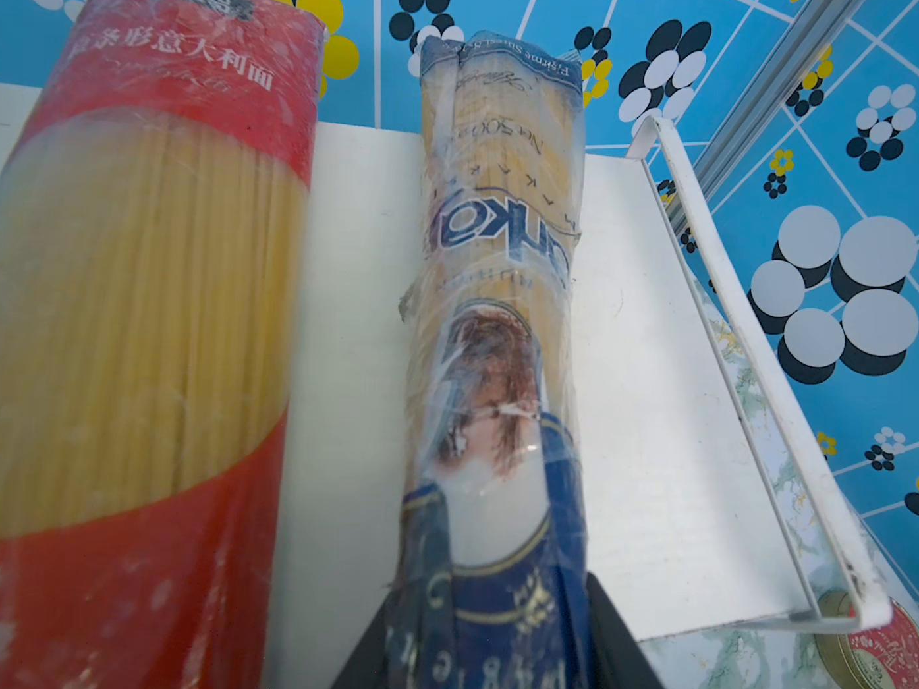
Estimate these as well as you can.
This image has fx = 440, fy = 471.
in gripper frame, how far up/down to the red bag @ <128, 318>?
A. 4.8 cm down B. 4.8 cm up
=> B
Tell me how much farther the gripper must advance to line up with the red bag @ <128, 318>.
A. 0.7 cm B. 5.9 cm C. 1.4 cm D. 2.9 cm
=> D
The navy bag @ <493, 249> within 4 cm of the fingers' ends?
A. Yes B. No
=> B
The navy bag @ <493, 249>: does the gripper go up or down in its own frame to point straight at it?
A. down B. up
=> B
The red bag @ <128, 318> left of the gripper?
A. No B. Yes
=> B
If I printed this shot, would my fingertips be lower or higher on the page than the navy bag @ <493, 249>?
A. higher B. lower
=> B
